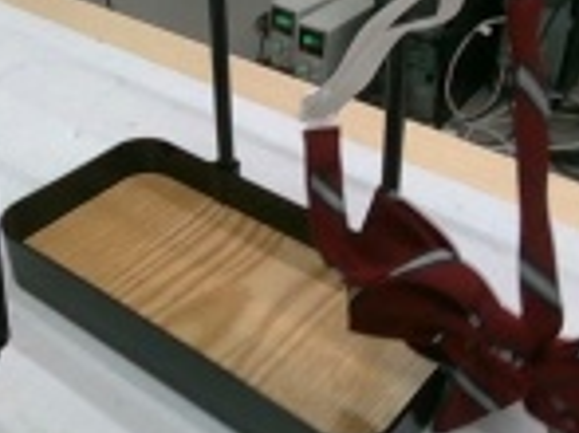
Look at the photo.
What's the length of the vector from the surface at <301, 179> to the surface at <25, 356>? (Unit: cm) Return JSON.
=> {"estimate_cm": 17.5}
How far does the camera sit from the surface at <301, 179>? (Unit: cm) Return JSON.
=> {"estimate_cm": 45.7}
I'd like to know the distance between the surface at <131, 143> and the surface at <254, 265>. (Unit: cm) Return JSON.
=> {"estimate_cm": 9.5}
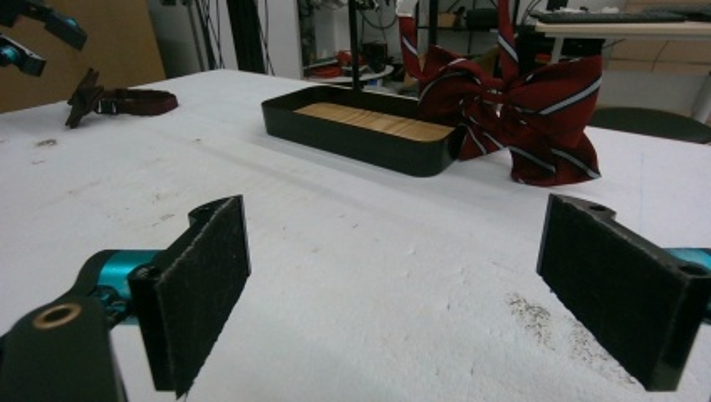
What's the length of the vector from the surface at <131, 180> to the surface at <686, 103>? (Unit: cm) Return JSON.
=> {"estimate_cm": 200.6}
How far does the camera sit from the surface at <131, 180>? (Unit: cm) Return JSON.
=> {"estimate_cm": 29.6}
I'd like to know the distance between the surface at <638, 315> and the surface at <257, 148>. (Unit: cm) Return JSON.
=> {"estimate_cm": 32.0}
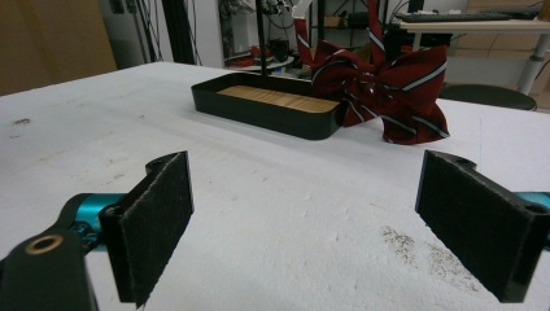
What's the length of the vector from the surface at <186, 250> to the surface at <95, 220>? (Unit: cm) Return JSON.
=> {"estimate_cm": 11.1}
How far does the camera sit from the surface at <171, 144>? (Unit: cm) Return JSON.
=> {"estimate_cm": 29.4}
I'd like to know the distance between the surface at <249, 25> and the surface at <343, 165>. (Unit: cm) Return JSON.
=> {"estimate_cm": 306.6}
